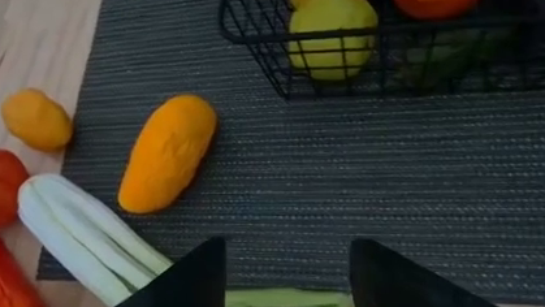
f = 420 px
Operator: If I drew a straight line from the leek at (91, 236) to the spot at pixel (353, 76), how long would it be? Report lengths in inches. Answer in JSON.
Robot: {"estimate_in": 10.6}
Operator: what depth is the leek at (91, 236) at
Report lengths in inches. Answer in JSON.
Robot: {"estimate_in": 13.5}
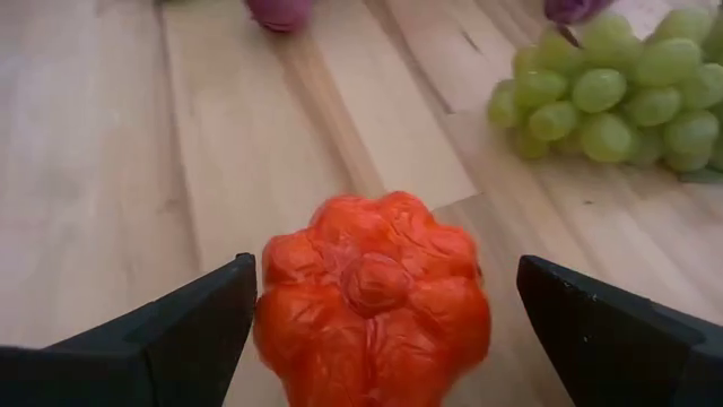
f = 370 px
Operator: If I drew a straight line from the spot at pixel (189, 326) to the wrinkled orange-red pepper at (373, 296), how long would it be? Report lengths in inches. Answer in JSON.
Robot: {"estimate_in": 1.9}
Operator: what depth is the wrinkled orange-red pepper at (373, 296) at
Report lengths in inches. Answer in JSON.
Robot: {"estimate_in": 4.0}
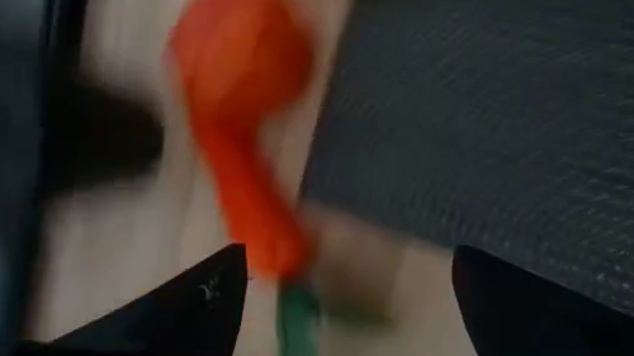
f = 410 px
Operator: If I drew a straight line from the red pepper at (244, 53) to the spot at pixel (523, 228), how long would it be? Report lengths in inches. Answer in JSON.
Robot: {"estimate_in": 6.2}
Operator: what depth is the red pepper at (244, 53) at
Report lengths in inches. Answer in JSON.
Robot: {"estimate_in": 7.7}
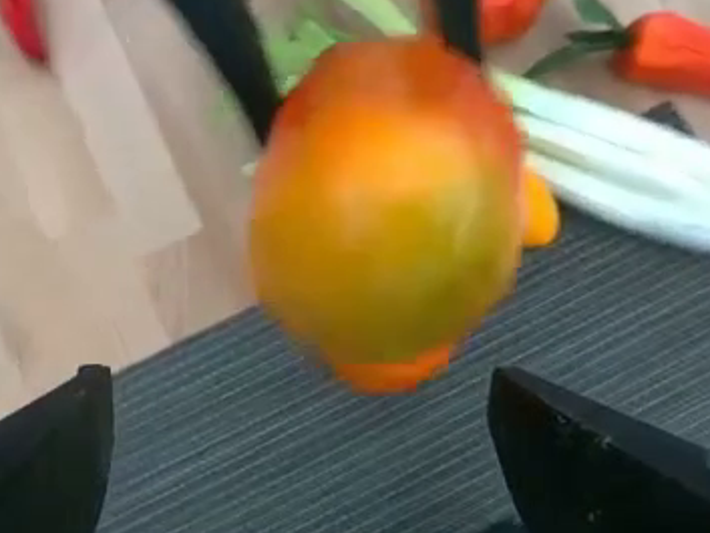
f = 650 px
Operator: If I drew a straight line from the spot at pixel (650, 399) to the spot at pixel (139, 415), how long would it be? Report lengths in inches. Answer in JSON.
Robot: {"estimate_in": 11.8}
Operator: what depth is the spot at pixel (650, 399) at
Report lengths in inches. Answer in JSON.
Robot: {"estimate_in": 16.3}
